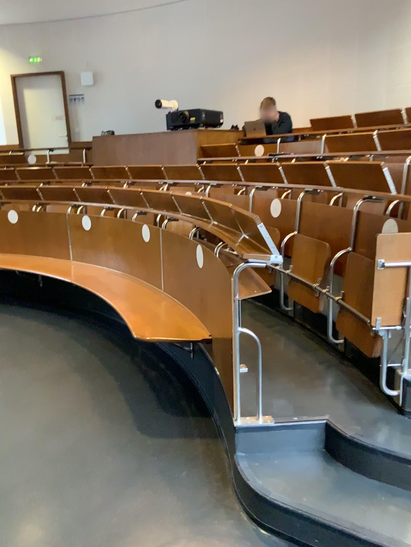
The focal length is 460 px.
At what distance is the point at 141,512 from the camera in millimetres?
1954

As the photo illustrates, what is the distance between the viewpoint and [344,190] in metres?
2.87

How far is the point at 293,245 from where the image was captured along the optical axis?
9.84 ft

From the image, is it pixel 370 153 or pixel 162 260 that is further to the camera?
pixel 162 260

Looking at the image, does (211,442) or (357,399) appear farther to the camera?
(211,442)

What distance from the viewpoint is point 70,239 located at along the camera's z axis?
15.2 feet

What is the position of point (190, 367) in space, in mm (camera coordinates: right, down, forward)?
(-92, 655, 2977)

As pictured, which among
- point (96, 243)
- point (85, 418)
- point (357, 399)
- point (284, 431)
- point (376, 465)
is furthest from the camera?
point (96, 243)

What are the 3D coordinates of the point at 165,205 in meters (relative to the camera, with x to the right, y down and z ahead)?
(-0.31, -0.48, 3.53)

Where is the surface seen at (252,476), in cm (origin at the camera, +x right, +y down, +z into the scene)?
(20, 88, 191)

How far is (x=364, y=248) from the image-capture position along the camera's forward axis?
253cm

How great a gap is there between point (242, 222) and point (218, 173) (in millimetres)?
1903

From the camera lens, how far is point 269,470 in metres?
1.94

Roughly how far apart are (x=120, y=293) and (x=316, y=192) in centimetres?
159

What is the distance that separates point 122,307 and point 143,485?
4.15 feet

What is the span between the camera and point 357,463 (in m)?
1.91

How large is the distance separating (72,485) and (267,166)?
2686 millimetres

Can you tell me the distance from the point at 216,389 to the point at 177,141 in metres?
2.93

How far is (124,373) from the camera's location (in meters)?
3.21

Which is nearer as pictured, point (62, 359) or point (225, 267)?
point (225, 267)

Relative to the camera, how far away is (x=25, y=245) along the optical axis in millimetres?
4750

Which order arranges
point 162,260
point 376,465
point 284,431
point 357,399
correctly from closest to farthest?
point 376,465 → point 284,431 → point 357,399 → point 162,260

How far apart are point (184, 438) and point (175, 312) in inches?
33.1
